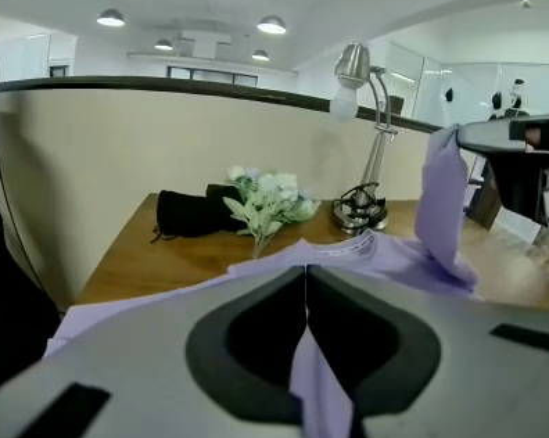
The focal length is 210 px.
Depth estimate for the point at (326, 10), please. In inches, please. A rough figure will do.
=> Approximately 93 in.
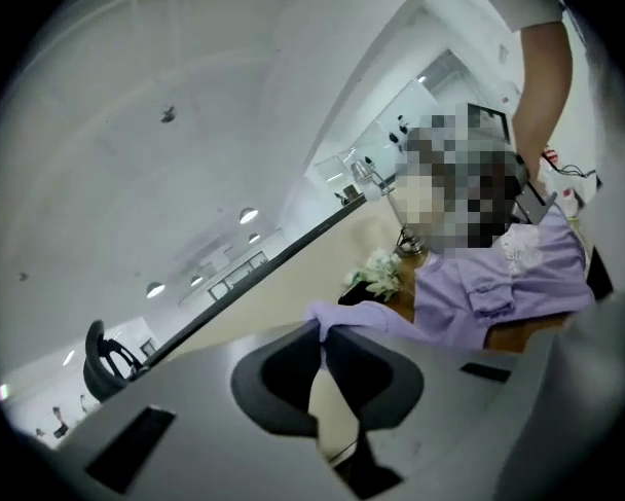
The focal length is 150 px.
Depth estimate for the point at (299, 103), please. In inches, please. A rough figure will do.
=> Approximately 67 in.
